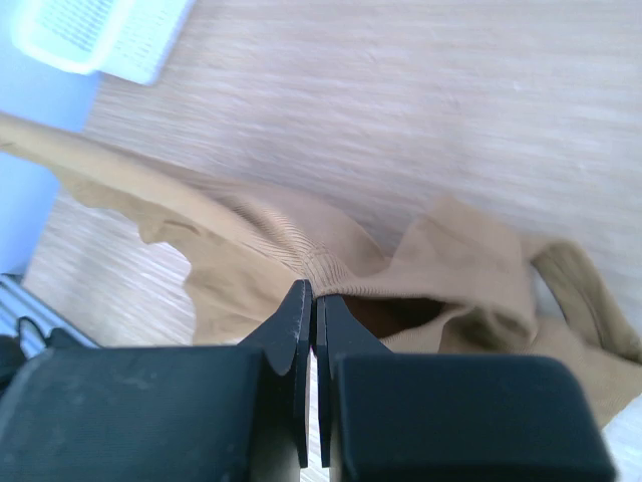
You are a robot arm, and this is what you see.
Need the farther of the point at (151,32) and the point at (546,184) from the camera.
the point at (151,32)

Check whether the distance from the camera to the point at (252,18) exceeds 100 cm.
no

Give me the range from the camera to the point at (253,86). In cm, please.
50.3 cm

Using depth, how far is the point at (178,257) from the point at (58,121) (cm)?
43.3 cm

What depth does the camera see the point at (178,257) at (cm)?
51.0 cm

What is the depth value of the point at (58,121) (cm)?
71.4 cm

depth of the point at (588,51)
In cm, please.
33.4 cm

